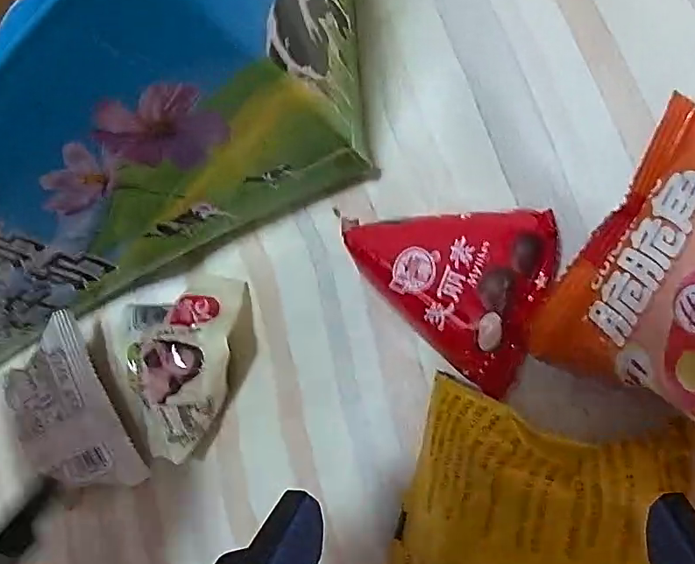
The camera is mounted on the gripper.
more distant of pixel (144,427) / pixel (583,309) = Pixel (144,427)
pixel (198,1) observed depth = 102 millimeters
pixel (629,213) z distance from camera = 121 millimeters
pixel (85,512) camera distance = 250 millimeters
pixel (119,67) depth from viewpoint = 112 millimeters
pixel (549,304) camera distance = 136 millimeters
est. distance pixel (549,304) to pixel (144,427) = 183 millimeters
est. distance pixel (119,67) to pixel (85,512) = 234 millimeters
